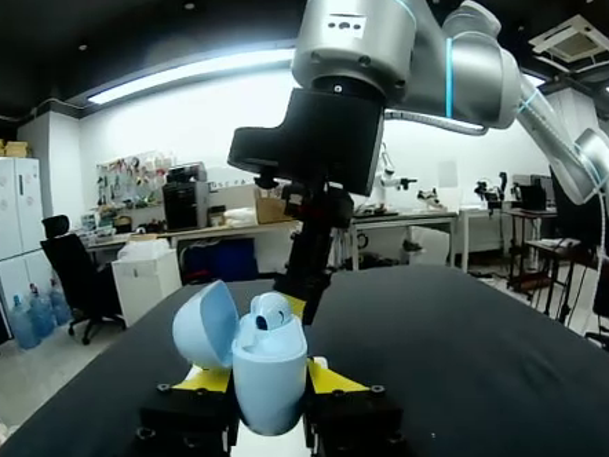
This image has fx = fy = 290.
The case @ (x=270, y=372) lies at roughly 0.3 ft from the camera.
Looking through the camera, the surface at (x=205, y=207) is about 9.1 ft away.
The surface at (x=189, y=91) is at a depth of 9.9 ft.
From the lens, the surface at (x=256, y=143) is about 0.6 ft away.
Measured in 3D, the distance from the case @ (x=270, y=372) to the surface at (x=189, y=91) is 11.9 ft.
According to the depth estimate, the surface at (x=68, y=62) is 7.6 ft from the camera.
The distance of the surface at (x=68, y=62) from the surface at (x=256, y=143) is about 13.7 ft.
